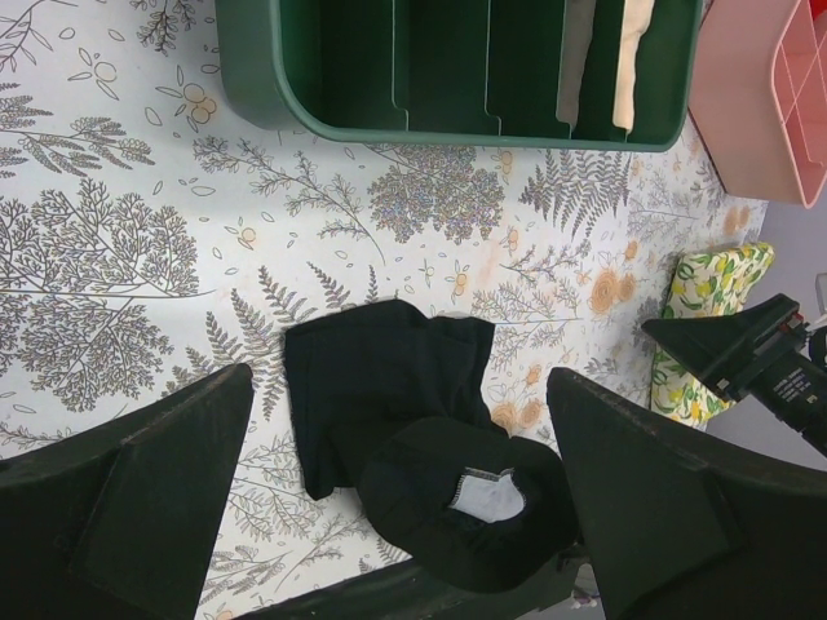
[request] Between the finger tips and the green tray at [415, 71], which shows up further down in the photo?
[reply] the finger tips
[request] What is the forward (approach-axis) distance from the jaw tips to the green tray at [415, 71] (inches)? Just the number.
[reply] 8.5
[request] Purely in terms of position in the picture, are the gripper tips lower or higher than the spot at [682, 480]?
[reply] higher
